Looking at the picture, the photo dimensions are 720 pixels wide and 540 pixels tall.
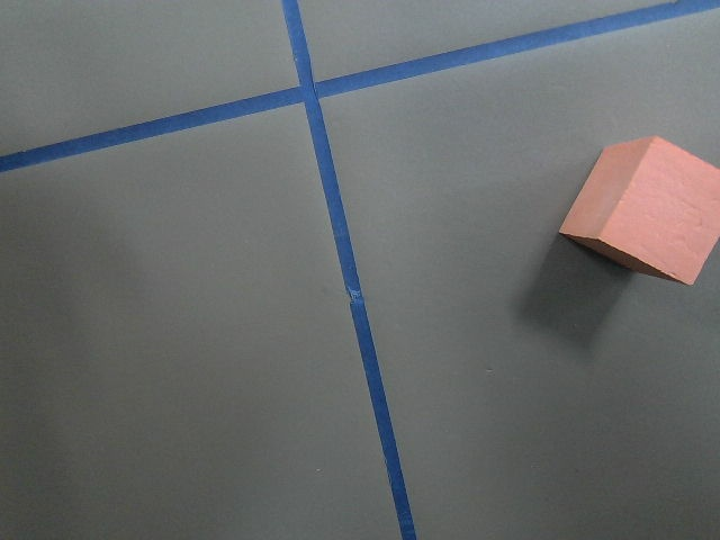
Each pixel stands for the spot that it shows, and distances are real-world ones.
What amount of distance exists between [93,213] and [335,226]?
0.16 m

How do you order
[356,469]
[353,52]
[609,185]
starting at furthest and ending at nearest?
[356,469], [353,52], [609,185]

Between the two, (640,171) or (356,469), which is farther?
(356,469)

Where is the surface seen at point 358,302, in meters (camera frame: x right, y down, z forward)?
(-0.001, 0.019, 0.349)

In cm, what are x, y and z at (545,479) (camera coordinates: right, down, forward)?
(12.8, 14.3, 36.2)

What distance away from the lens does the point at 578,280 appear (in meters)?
0.35

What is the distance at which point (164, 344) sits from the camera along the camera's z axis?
0.35m

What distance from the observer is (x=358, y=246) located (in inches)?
13.60

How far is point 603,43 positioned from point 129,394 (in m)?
0.39

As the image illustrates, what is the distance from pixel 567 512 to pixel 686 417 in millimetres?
104

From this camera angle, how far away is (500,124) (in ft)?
1.10

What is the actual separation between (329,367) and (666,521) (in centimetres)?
26.0

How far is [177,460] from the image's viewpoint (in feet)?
1.19

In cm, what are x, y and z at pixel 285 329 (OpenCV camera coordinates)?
(-5.1, 3.8, 35.2)

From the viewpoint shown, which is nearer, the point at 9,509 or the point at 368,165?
the point at 368,165

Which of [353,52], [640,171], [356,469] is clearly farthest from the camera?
[356,469]

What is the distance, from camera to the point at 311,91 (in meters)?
0.33

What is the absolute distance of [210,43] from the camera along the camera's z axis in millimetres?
331

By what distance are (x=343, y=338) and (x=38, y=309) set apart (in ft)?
0.68

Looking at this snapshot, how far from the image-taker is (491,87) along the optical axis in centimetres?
33.2

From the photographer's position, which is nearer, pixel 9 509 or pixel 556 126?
pixel 556 126

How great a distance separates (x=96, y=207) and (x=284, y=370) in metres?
0.16

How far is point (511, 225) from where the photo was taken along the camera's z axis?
34.2 centimetres
